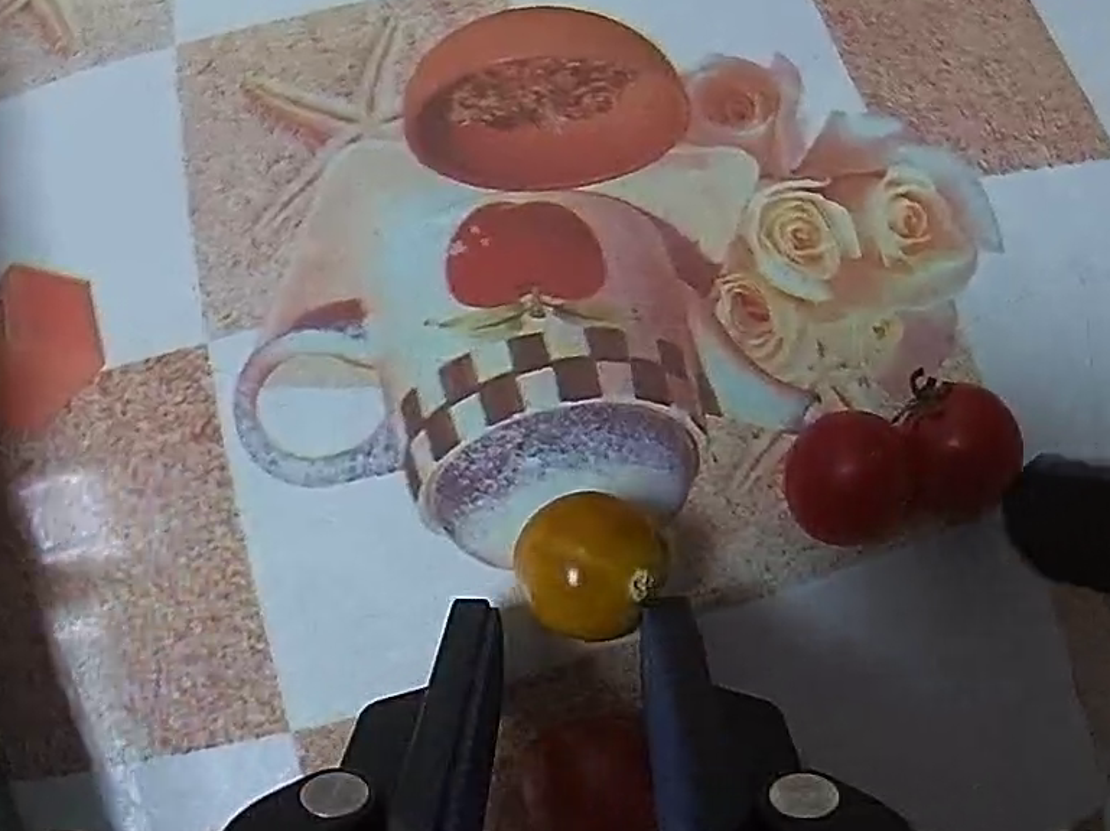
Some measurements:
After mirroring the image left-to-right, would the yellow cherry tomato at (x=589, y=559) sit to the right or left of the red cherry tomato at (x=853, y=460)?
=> right
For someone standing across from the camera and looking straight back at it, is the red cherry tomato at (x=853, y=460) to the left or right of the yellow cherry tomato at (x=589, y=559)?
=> left
